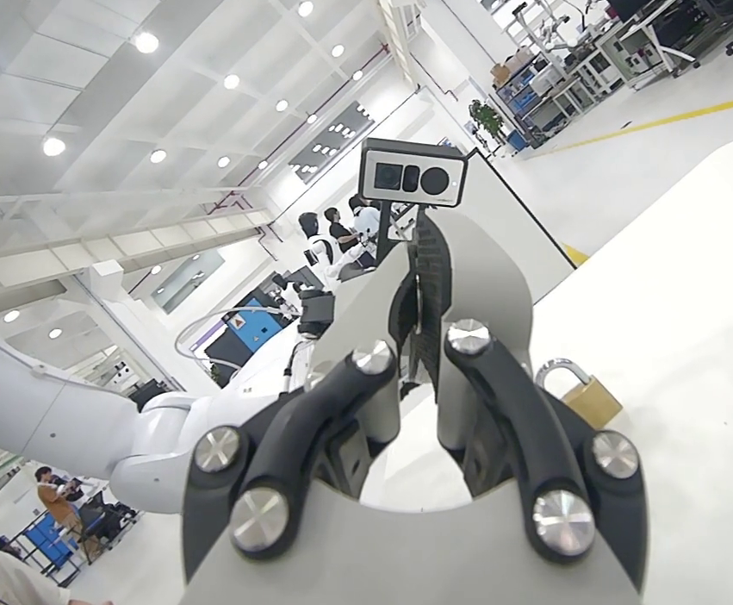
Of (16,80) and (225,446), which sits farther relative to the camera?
(16,80)

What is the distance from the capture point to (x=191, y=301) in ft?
19.374

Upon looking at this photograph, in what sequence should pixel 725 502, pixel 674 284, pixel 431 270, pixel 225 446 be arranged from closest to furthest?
pixel 225 446, pixel 431 270, pixel 725 502, pixel 674 284

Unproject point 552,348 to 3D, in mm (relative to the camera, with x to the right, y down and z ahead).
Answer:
(202, 49, 442)

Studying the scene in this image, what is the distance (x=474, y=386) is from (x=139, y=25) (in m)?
4.229

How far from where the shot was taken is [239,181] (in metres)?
6.209

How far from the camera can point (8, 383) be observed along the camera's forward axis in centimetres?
44.9

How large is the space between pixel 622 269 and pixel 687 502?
0.973ft

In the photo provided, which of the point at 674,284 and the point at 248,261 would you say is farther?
the point at 248,261

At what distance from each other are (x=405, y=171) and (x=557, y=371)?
27.6 cm

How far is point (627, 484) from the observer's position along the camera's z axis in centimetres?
6.7

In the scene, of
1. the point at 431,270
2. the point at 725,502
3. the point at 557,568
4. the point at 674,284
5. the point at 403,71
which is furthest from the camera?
the point at 403,71

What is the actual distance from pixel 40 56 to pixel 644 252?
158.11 inches

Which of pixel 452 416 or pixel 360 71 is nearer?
pixel 452 416

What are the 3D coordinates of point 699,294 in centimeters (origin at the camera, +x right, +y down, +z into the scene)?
(27.6, -0.5, 31.8)

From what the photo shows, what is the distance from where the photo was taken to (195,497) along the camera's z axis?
70mm

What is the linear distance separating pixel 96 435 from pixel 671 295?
618mm

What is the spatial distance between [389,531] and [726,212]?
1.570ft

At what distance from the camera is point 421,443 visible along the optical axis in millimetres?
517

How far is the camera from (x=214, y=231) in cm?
607.9

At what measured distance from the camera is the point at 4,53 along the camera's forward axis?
2.689 m

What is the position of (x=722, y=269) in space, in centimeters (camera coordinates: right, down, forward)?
(29.7, -2.5, 31.5)

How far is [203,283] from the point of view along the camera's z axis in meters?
5.931
